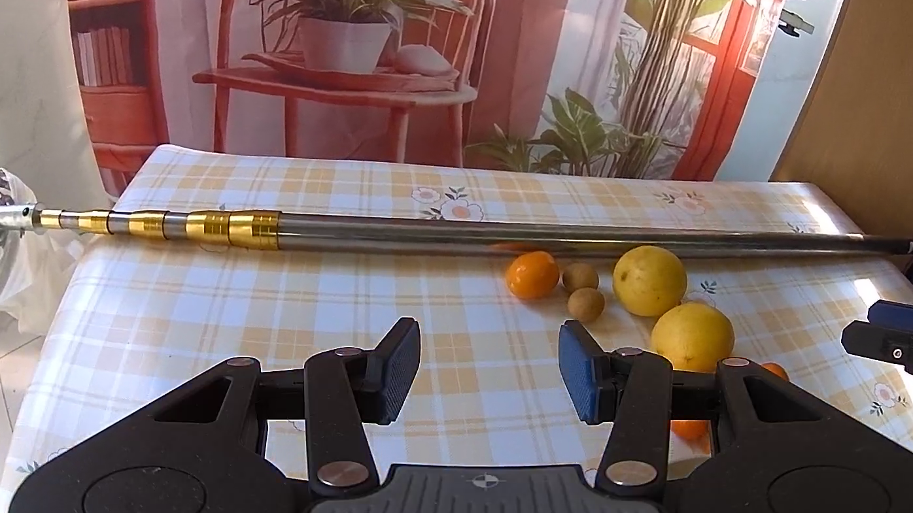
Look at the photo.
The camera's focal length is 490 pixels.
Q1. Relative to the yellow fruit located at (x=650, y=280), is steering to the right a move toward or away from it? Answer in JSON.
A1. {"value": "toward"}

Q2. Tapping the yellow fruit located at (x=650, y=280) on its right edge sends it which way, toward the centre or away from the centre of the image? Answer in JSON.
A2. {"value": "toward the centre"}

